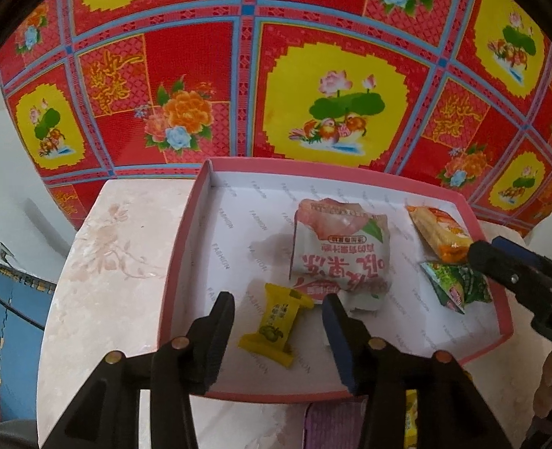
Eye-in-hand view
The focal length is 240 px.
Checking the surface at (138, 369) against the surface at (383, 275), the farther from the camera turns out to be the surface at (383, 275).
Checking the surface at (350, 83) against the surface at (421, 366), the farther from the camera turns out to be the surface at (350, 83).
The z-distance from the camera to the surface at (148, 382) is 5.8cm.
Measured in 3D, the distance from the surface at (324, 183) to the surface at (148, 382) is 19.9cm.
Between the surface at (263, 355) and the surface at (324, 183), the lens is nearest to the surface at (263, 355).
